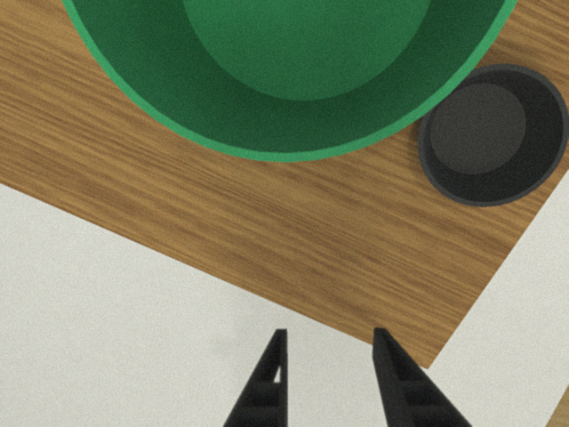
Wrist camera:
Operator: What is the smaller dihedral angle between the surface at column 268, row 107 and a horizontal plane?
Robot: about 83 deg
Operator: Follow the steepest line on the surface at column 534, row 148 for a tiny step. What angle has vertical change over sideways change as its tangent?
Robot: about 70 deg
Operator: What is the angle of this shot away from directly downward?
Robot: about 22 deg
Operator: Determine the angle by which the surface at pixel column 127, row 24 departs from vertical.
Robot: about 2 deg
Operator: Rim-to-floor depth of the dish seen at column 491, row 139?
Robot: about 3.1 cm
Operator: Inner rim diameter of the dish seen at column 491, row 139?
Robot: about 8.3 cm
